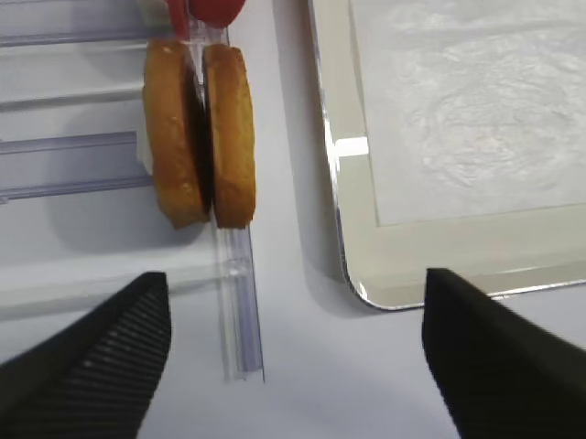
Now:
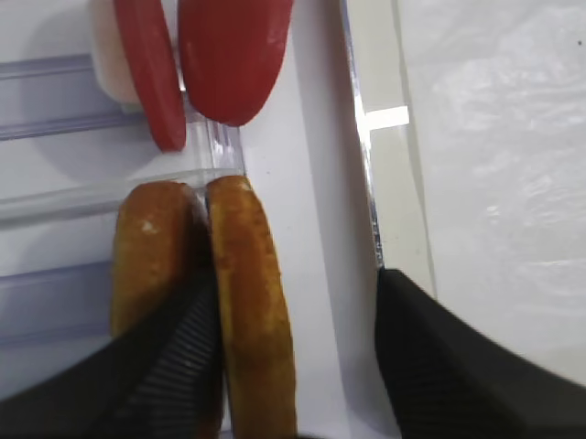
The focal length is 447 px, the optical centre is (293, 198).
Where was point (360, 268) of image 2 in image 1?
[314, 152]
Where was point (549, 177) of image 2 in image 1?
[456, 91]
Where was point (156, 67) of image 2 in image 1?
out of view
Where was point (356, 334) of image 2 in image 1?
[310, 200]
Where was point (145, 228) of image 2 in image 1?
[165, 50]
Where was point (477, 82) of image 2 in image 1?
[403, 20]
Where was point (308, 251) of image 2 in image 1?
[275, 137]
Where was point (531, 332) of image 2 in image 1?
[442, 205]
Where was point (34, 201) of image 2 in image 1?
[74, 88]
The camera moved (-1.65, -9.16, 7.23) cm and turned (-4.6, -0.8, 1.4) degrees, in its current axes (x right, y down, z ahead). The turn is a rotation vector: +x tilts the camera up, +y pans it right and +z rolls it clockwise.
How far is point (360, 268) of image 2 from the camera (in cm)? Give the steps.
Match in image 1: (314, 152)
Lens distortion: small
Without the rotation = (314, 152) rotated by (4.6, 0.8, -1.4) degrees = (319, 115)
Disparity in y = 115 − 268 = -153 px
Pixels from centre = 115 − 198 = -83 px
Depth = (focal length × move down − pixels from centre × move ahead) / disparity = (447 × (-9.16) − (-83) × 7.23) / (-153) = (-4094.52 − (-600.09)) / (-153) = -3494.43 / (-153) = 22.8 cm
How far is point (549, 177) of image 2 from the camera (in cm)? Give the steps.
Match in image 1: (456, 91)
Lens distortion: small
Without the rotation = (456, 91) rotated by (4.6, 0.8, -1.4) degrees = (464, 47)
Disparity in y = 47 − 177 = -130 px
Pixels from centre = 47 − 198 = -151 px
Depth = (focal length × move down − pixels from centre × move ahead) / disparity = (447 × (-9.16) − (-151) × 7.23) / (-130) = (-4094.52 − (-1091.73)) / (-130) = -3002.79 / (-130) = 23.1 cm
